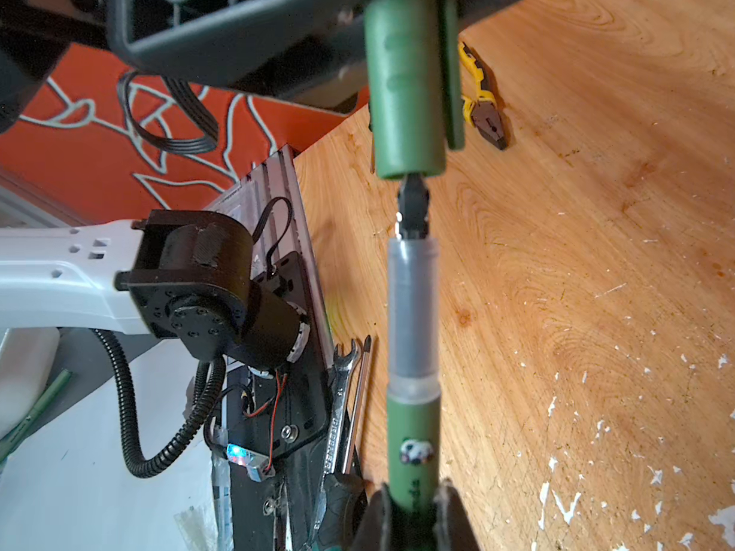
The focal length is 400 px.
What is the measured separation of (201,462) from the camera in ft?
1.268

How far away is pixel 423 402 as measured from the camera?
7.9 centimetres

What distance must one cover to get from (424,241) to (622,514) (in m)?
0.217

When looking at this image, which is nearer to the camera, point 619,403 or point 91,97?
point 619,403

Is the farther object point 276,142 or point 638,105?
point 276,142

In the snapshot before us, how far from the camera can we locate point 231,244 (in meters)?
0.306

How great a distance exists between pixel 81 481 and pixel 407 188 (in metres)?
0.555

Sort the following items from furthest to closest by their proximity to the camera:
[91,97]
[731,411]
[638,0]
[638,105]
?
[91,97] → [638,0] → [638,105] → [731,411]

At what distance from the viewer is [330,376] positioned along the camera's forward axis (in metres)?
0.355

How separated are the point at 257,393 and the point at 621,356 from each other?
29.9 cm

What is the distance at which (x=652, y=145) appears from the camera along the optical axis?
0.949ft

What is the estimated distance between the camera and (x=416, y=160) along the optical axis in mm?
70

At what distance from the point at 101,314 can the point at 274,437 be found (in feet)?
0.501

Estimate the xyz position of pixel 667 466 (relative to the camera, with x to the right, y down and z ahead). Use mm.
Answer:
(161, 96, 198)

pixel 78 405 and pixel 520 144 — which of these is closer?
pixel 520 144

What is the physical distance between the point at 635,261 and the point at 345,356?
0.235m

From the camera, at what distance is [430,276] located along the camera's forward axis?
7.6 centimetres

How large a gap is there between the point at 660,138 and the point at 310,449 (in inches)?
14.09

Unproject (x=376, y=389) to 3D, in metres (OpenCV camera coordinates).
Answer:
(0.009, 0.085, 0.323)

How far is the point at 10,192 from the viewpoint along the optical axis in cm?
55.3

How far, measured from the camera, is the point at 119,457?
458 mm

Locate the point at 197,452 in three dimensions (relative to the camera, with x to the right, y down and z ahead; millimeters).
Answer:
(-154, 154, 394)

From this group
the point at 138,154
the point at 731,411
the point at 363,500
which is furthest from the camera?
the point at 138,154
